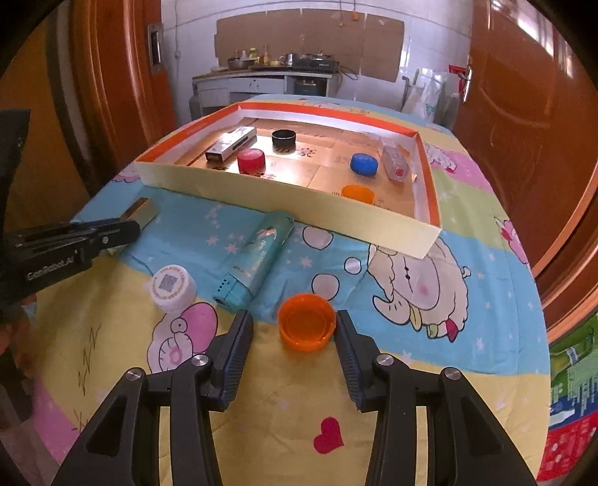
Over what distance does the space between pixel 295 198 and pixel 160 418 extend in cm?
16.6

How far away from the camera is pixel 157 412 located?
0.056m

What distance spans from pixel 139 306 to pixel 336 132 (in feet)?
1.046

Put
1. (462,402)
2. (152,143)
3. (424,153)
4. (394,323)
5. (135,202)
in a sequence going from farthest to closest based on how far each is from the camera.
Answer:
1. (152,143)
2. (424,153)
3. (135,202)
4. (394,323)
5. (462,402)

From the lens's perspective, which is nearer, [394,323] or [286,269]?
[394,323]

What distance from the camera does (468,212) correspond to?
0.663ft

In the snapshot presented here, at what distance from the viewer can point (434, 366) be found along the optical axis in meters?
0.106

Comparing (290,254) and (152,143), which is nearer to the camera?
(290,254)

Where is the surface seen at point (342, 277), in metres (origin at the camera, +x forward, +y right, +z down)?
(0.146, 0.031, 0.014)

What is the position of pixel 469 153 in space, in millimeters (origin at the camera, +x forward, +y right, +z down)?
(655, 701, -412)

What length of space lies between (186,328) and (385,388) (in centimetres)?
10.9

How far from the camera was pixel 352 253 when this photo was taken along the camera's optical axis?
15.8cm

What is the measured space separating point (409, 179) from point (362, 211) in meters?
0.124

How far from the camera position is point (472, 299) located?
0.441 ft

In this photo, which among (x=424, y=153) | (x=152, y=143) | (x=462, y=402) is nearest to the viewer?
(x=462, y=402)

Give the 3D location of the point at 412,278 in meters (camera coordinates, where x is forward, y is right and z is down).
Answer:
(0.147, 0.083, 0.016)

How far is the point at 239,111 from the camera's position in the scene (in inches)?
13.21

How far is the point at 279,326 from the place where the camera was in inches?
4.49

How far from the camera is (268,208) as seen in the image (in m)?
0.178

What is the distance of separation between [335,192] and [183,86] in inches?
115.96

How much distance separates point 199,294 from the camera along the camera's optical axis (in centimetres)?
13.5
